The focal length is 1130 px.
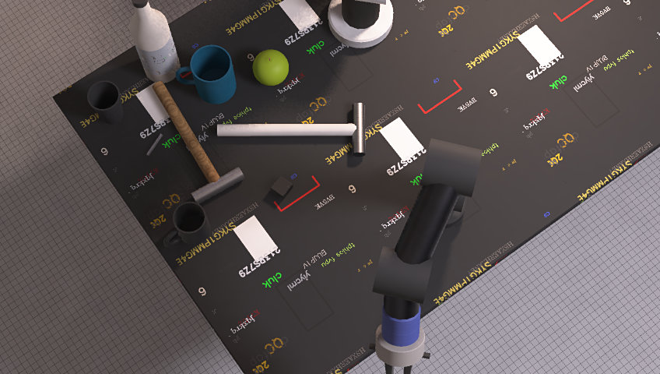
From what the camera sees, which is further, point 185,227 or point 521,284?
point 521,284

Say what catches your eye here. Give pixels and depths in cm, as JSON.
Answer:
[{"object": "hammer", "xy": [197, 150], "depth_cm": 232.0}]

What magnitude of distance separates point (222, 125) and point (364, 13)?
37.2 centimetres

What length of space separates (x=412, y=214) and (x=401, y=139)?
0.58 meters

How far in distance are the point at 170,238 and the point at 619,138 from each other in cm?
94.3

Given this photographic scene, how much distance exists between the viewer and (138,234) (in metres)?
2.99

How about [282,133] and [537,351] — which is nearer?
[282,133]

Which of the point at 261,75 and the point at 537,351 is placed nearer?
the point at 261,75

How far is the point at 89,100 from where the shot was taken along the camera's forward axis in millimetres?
2290

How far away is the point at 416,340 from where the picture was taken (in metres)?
1.87

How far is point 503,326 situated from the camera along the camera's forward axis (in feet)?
9.50

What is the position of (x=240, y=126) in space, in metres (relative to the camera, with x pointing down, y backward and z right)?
(-0.124, -2.337, -0.185)

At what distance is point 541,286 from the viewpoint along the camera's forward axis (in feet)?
9.61

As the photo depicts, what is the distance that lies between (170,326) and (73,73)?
77.6cm

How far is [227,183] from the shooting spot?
90.49 inches

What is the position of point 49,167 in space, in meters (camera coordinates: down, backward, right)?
(-0.053, -3.055, -0.756)

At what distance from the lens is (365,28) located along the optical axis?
94.45 inches

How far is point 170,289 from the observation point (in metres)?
2.94
